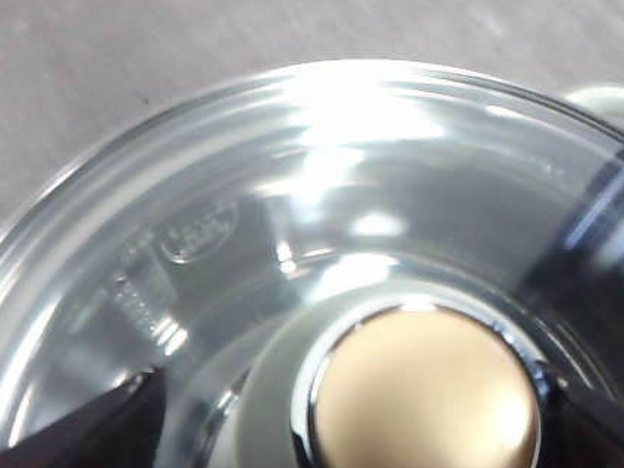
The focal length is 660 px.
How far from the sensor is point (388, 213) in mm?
224

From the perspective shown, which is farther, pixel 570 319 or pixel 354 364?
pixel 570 319

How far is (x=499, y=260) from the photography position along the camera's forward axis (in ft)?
0.73

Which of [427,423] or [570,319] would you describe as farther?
[570,319]

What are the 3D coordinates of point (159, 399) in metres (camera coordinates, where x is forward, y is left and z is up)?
(0.126, 0.028, -0.031)

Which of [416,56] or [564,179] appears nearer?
[564,179]

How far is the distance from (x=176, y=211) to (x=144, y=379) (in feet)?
0.31

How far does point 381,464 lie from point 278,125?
13.2 cm

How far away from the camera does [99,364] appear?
202 millimetres

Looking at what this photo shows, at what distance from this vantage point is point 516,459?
108 millimetres

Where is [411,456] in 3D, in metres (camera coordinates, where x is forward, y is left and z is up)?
(0.108, -0.016, -0.037)

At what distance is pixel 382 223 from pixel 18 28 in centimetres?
28.6

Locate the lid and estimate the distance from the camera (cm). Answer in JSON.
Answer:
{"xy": [306, 175], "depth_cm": 21.9}

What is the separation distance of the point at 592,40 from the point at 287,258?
28.5cm

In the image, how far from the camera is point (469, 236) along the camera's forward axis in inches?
8.80

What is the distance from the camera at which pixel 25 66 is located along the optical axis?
1.276ft

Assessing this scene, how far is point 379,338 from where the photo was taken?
0.12 meters

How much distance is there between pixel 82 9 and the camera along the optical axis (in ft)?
1.34
